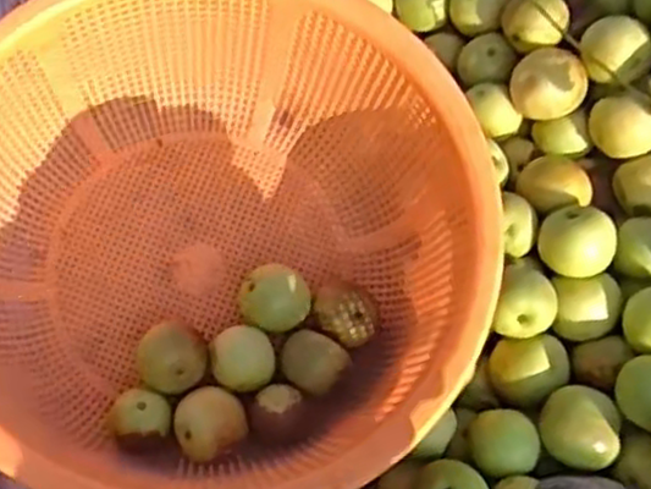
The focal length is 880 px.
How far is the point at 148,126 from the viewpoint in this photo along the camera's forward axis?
495 mm

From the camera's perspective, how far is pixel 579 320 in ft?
1.40

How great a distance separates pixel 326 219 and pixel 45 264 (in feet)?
0.51

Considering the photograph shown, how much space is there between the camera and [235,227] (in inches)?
18.90

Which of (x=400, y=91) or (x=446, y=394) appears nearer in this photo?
(x=446, y=394)

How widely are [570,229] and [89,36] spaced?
0.829 ft

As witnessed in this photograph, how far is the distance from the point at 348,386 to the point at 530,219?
11.8 cm

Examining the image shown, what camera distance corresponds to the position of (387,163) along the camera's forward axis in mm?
477

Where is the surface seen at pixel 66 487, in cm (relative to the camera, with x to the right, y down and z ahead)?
(-10.4, 9.8, 34.2)

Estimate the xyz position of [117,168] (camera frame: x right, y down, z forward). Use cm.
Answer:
(-11.7, -4.3, 48.6)

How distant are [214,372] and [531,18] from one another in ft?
0.79

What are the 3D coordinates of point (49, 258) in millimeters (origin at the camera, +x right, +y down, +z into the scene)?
(-151, 8, 465)

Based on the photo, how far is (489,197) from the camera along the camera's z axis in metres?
0.40

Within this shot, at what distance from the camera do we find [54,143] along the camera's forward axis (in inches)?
18.67

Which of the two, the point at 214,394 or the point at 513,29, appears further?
the point at 513,29

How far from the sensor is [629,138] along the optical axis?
454 mm

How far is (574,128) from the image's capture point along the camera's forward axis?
476 millimetres

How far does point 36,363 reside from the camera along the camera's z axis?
435mm

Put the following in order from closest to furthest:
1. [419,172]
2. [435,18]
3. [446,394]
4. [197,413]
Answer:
[446,394] < [197,413] < [419,172] < [435,18]

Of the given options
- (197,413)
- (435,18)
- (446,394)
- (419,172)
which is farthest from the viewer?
(435,18)

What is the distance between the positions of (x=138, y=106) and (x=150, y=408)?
176 millimetres

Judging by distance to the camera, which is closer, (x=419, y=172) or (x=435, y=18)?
(x=419, y=172)

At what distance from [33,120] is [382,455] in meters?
0.25
